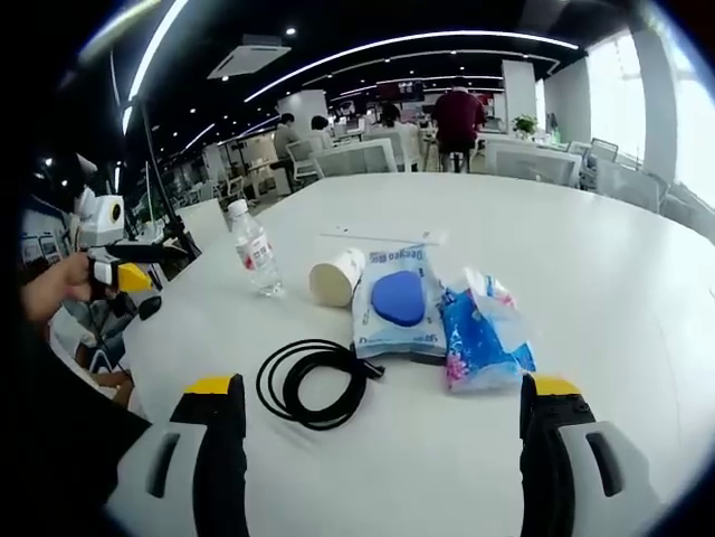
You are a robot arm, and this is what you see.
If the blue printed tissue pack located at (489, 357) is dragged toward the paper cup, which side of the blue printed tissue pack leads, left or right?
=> Left
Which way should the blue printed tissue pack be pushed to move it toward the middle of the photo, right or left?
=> Left
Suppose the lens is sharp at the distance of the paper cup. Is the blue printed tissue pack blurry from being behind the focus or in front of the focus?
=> In front of the focus
